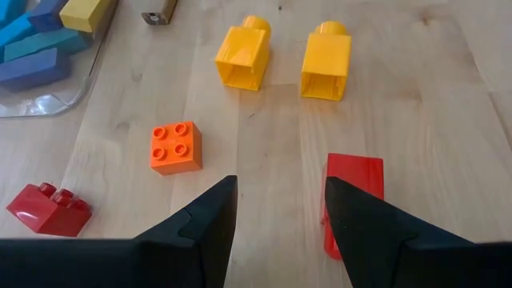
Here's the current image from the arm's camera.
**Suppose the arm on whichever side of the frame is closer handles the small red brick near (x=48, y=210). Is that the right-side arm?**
no

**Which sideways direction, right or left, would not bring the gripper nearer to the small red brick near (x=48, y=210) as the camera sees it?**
right

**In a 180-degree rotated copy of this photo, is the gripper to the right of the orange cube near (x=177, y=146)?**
no

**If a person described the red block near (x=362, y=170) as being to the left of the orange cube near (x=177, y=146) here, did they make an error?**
yes

